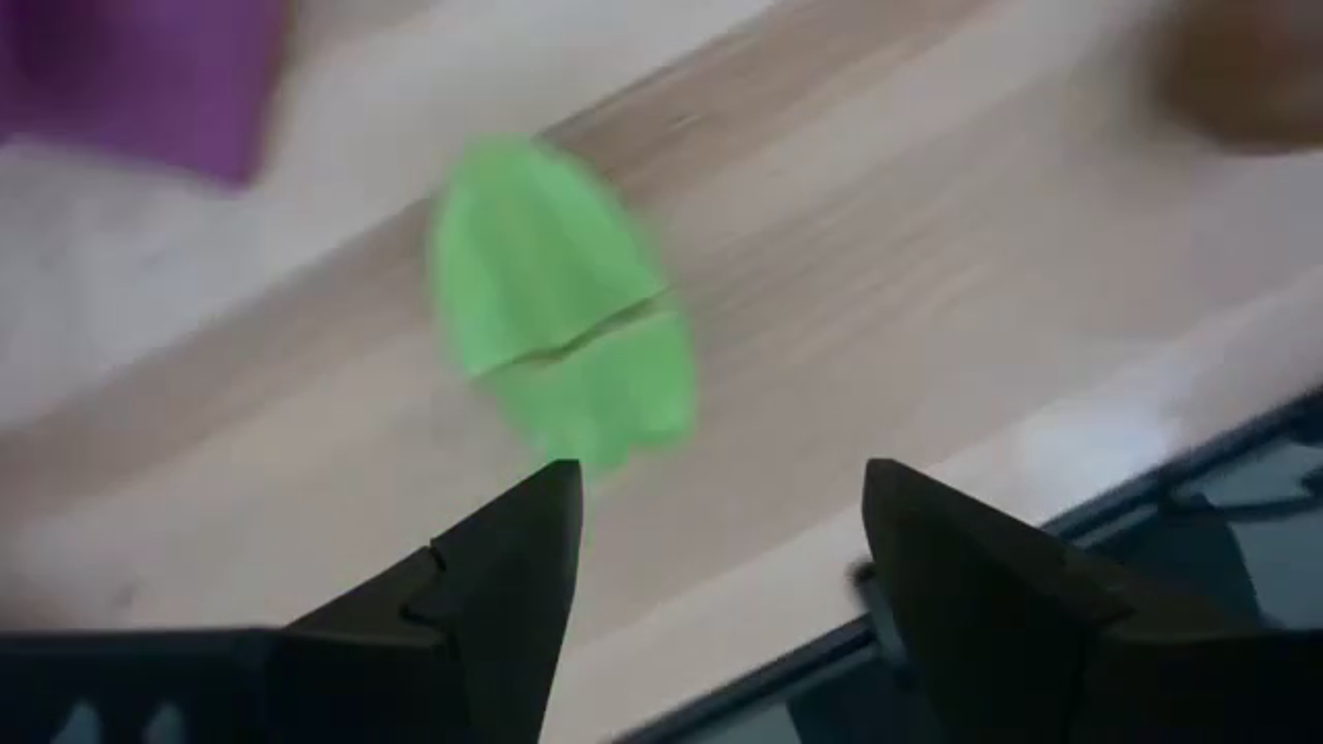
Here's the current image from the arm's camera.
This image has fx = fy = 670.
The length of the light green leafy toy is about 71 millimeters.
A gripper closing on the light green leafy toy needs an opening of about 45 millimeters.
